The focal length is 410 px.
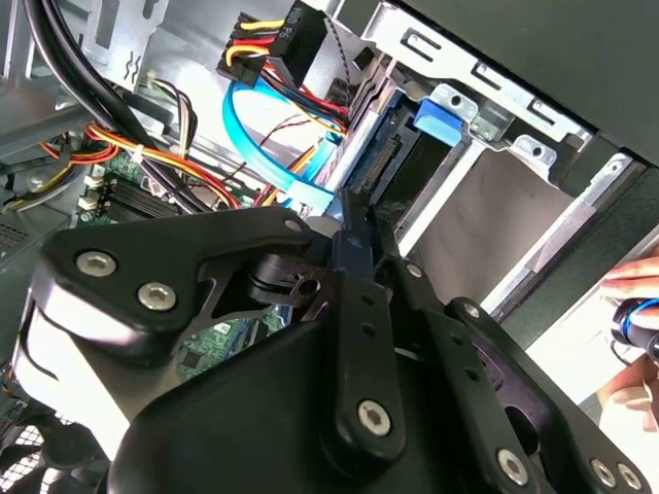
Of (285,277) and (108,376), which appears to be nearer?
(108,376)

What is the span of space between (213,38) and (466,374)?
0.907 feet

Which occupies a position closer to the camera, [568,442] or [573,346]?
[568,442]

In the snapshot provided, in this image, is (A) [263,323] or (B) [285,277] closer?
(B) [285,277]

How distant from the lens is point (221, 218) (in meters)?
0.10

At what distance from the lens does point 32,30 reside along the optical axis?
0.519 feet

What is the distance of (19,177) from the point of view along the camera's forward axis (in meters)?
0.32

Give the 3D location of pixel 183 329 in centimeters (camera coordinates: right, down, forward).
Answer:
(-2.5, 1.5, 7.0)

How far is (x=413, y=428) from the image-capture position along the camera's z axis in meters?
0.07

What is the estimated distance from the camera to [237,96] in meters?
0.29

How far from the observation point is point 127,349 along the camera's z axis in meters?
0.07

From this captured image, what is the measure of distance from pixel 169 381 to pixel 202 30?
10.63 inches

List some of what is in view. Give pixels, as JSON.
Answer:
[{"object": "light-blue flat data cable", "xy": [239, 136]}]

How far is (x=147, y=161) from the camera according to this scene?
0.23m

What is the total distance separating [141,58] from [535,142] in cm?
20.8

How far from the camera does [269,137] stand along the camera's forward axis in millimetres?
308

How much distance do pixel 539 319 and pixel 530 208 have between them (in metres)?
0.06

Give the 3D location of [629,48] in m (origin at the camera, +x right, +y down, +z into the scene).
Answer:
(0.087, -0.056, 0.116)
